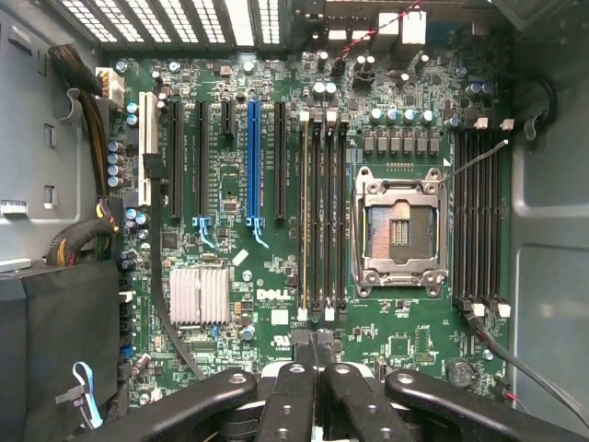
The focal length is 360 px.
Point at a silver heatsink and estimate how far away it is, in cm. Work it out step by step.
Pixel: (199, 290)
Edges: (170, 296), (228, 296)
Apparent size = 228 - 170 = 58 px
True size ~ 4.5 cm
Depth = focal length * true size / apparent size = 360 * 4.5 / 58 = 27.9 cm
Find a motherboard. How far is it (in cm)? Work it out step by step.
Pixel: (314, 215)
Edges: (125, 226), (508, 214)
Apparent size = sqrt((508 - 125)**2 + (226 - 214)**2) = 383 px
True size ~ 30.9 cm
Depth = focal length * true size / apparent size = 360 * 30.9 / 383 = 29.0 cm
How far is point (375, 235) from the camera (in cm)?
29.1
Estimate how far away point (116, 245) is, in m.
0.276
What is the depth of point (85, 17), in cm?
24.2
